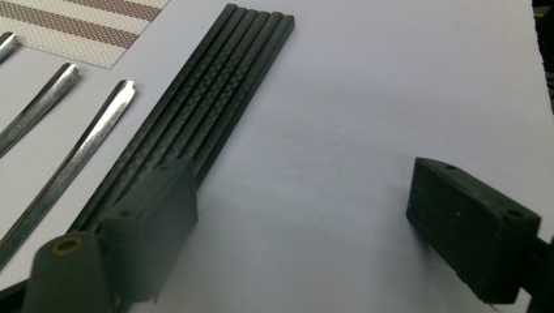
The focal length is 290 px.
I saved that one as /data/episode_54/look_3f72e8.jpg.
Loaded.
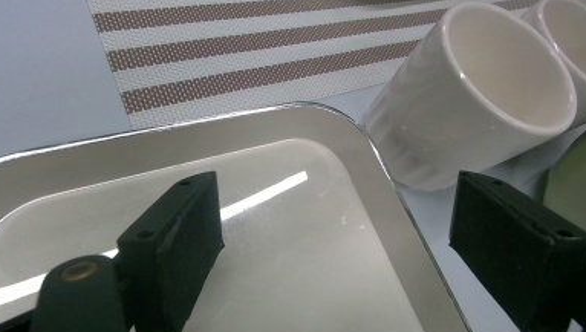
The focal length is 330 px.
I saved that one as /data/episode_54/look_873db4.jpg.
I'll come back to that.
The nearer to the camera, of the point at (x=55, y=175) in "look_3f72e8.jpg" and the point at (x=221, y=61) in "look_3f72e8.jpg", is the point at (x=55, y=175) in "look_3f72e8.jpg".
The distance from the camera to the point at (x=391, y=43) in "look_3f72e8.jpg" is 14.5 cm.
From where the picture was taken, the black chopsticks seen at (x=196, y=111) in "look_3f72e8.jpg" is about 11.9 cm away.
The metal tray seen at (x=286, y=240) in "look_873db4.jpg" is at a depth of 13.8 cm.
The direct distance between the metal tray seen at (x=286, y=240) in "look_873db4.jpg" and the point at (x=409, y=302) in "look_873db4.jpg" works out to 5.9 cm.
